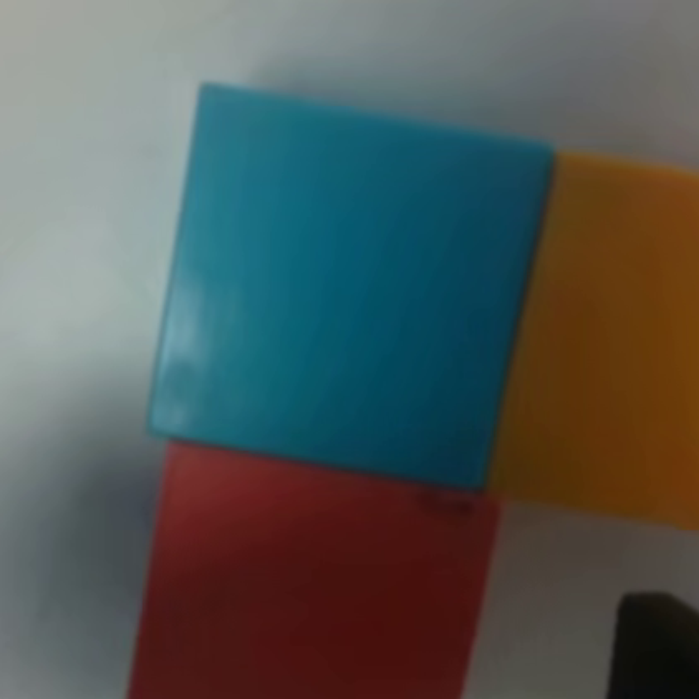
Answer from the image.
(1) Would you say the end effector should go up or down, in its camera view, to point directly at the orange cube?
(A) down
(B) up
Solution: (B)
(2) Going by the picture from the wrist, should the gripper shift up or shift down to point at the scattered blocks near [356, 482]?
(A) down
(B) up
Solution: (B)
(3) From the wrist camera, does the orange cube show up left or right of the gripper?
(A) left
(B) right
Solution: (B)
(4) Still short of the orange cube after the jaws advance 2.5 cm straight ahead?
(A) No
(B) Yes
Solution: (A)
